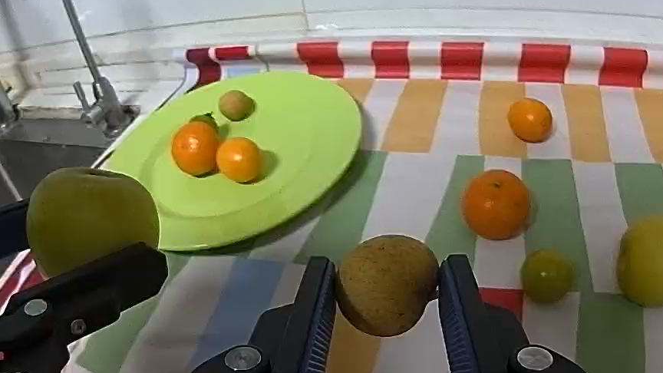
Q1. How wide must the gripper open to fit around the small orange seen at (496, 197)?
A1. 4.0 cm, roughly.

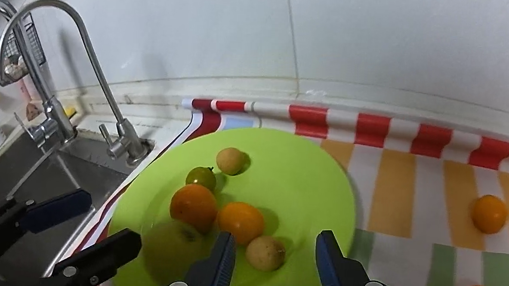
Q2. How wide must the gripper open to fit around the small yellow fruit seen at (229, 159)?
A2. 2.7 cm, roughly.

